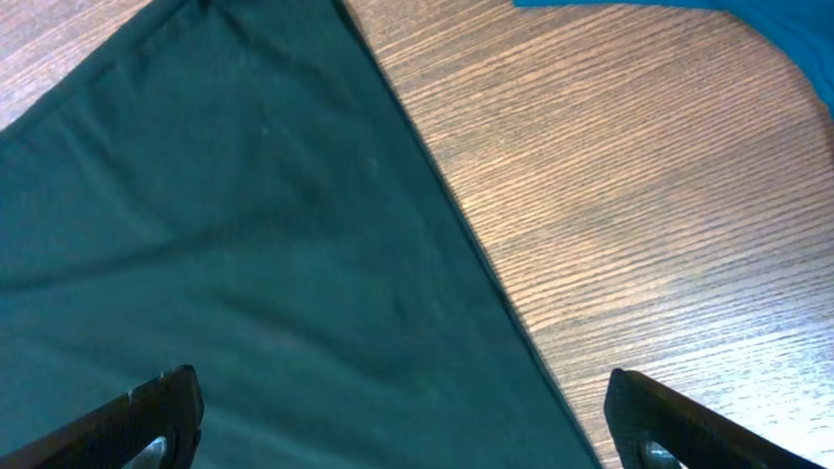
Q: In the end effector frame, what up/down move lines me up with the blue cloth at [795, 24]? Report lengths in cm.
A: 7.8 up
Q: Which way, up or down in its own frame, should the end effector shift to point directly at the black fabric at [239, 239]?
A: down
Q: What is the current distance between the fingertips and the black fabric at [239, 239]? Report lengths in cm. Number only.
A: 19.1
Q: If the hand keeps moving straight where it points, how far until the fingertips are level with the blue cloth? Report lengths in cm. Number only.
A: 13.2
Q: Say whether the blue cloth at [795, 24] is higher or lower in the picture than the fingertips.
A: higher
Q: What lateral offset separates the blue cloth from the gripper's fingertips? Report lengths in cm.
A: 16.4 right
